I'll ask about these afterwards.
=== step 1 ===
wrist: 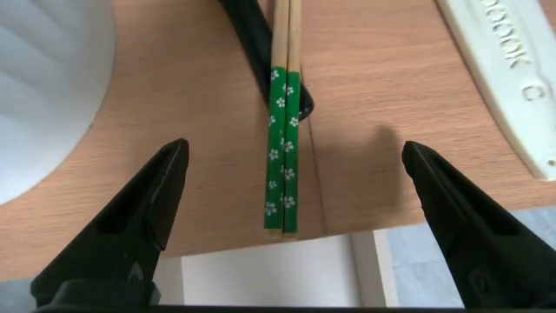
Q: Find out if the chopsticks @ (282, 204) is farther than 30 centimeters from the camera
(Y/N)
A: N
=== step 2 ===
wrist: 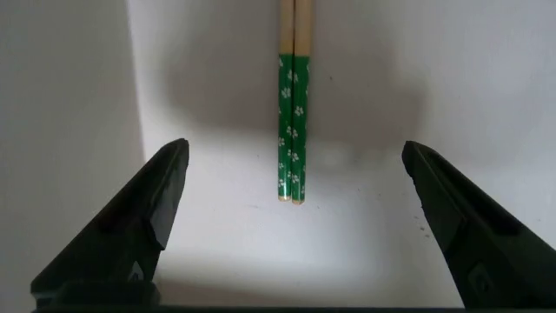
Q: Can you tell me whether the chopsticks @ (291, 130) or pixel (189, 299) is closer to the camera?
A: the chopsticks @ (291, 130)
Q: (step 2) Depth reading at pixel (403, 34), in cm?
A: 14.9 centimeters
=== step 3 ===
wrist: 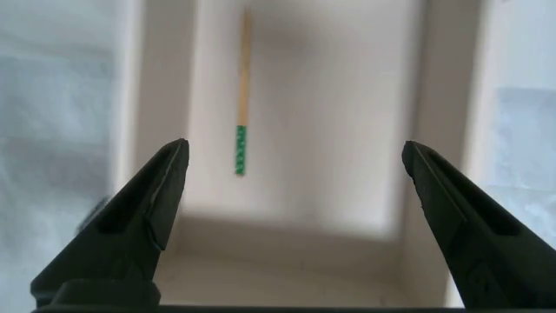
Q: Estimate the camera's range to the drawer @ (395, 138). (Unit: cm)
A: 41.4 centimeters
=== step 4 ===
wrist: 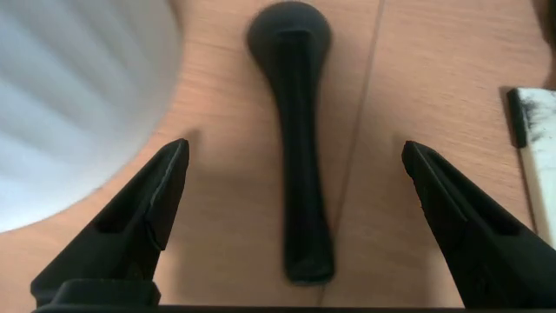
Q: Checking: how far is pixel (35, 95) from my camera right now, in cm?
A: 10.4 centimeters
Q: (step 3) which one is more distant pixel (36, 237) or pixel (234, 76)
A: pixel (36, 237)
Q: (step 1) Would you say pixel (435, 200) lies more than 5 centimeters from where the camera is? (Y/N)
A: Y
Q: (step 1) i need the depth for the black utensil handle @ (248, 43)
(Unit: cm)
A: 15.9 centimeters
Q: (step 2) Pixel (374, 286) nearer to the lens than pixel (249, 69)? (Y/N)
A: N
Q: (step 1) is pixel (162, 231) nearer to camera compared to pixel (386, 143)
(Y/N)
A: Y
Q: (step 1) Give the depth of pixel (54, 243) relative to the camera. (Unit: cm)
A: 14.0 centimeters
